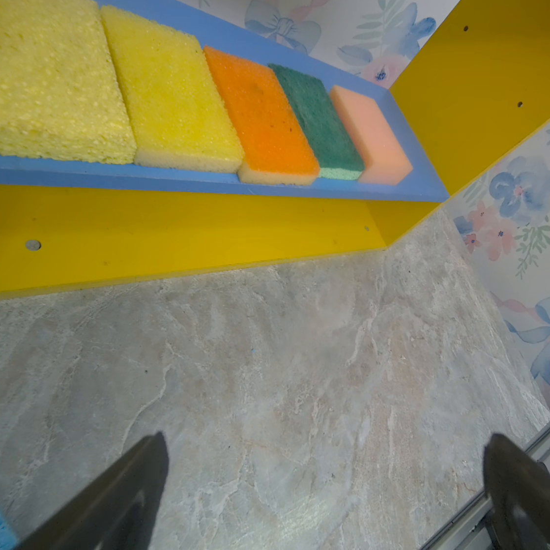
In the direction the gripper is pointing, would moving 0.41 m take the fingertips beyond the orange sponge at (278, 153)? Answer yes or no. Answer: yes
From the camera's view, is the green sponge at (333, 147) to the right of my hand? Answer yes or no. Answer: yes
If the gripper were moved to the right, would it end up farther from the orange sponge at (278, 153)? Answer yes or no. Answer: yes
